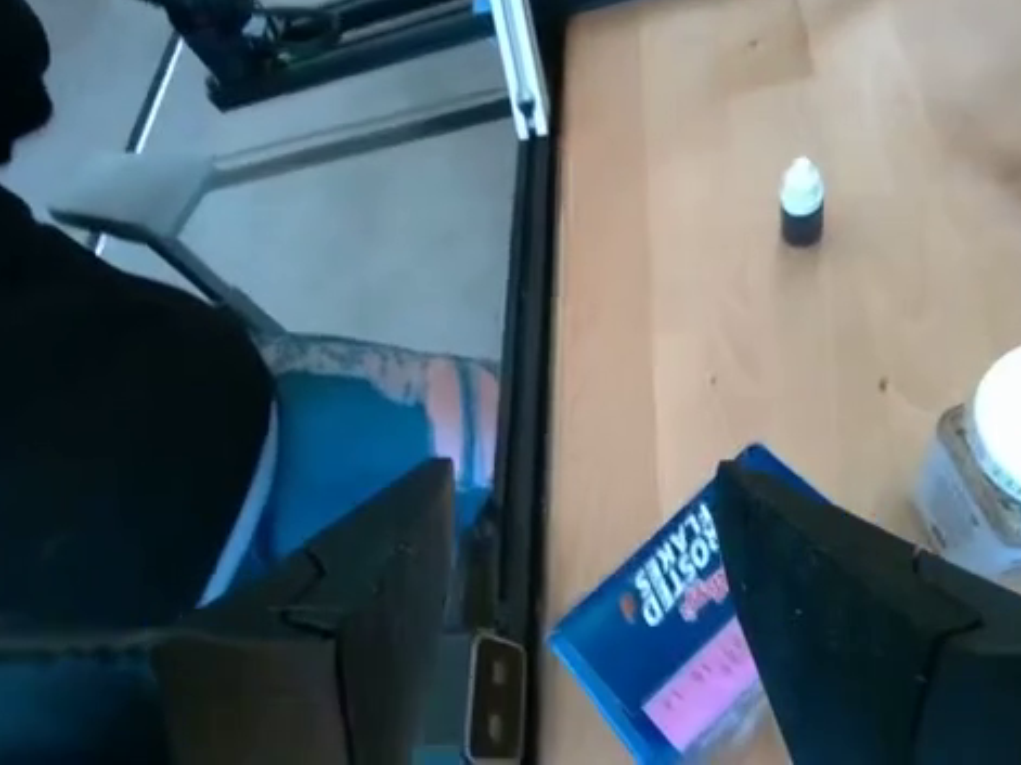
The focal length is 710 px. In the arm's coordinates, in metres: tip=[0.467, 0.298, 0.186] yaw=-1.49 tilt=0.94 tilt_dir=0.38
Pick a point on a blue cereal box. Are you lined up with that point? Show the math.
Blue cereal box: at (670, 623)
Where the gripper would land if lowered straight down: (679, 587)
Gap right in the picture ≈ -0.003 m
Gap up in the picture ≈ -0.008 m
Picture right, in the arm's axes = (cos(yaw), sin(yaw)) = (cos(-1.49), sin(-1.49)) = (0.081, -0.997)
Picture up, in the arm's axes = (-sin(yaw), cos(yaw)) = (0.997, 0.081)
Move = gap right × picture right + gap up × picture up = -0.003 × (0.081, -0.997) + (-0.008) × (0.997, 0.081) = (-0.008, 0.002) m
New position = tip + move = (0.467, 0.298) + (-0.008, 0.002) = (0.459, 0.300) m
Length of the move = √((-0.008)² + 0.002²) = 0.008 m
Lined up (within 0.02 m)? 0.008 < 0.02, so yes
